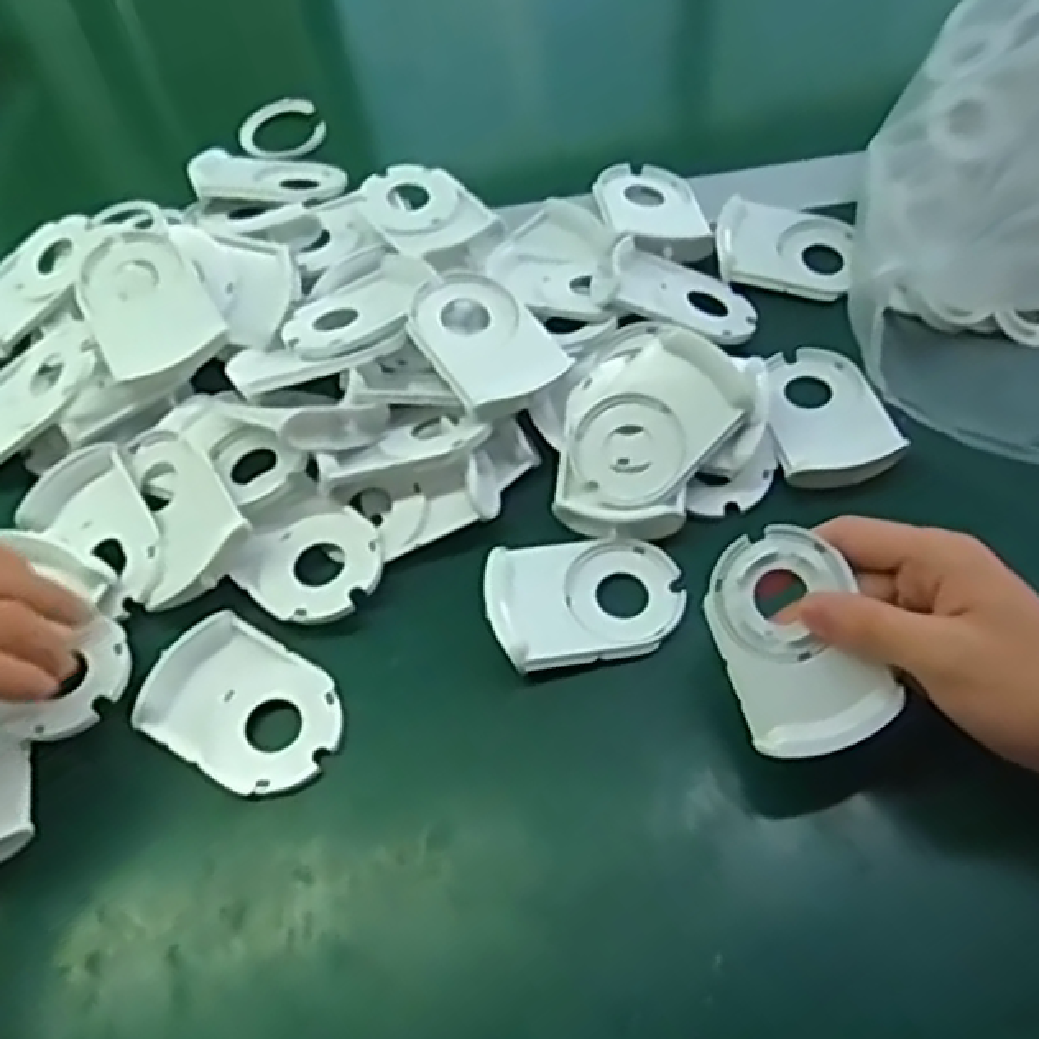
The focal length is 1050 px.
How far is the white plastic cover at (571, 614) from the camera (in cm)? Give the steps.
Edges: (485, 613), (686, 595)
Real span ≈ 8.6 cm
Span in the image = sqrt((686 - 485)^2 + (613 - 595)^2) = 202 px
Distance = focal length * real span / span in the image = 1050 * 8.6 / 202 = 44.7 cm
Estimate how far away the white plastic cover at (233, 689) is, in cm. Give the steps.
Edges: (157, 660), (319, 769)
Real span ≈ 8.0 cm
Span in the image = sqrt((319 - 157)^2 + (769 - 660)^2) = 195 px
Distance = focal length * real span / span in the image = 1050 * 8.0 / 195 = 43.1 cm
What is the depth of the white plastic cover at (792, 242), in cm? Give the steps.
Edges: (714, 232), (851, 262)
Real span ≈ 7.4 cm
Span in the image = sqrt((851 - 714)^2 + (262 - 232)^2) = 140 px
Distance = focal length * real span / span in the image = 1050 * 7.4 / 140 = 55.5 cm
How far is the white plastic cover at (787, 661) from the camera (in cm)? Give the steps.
Edges: (769, 525), (855, 746)
Real span ≈ 9.0 cm
Span in the image = sqrt((855 - 769)^2 + (746 - 525)^2) = 237 px
Distance = focal length * real span / span in the image = 1050 * 9.0 / 237 = 39.9 cm
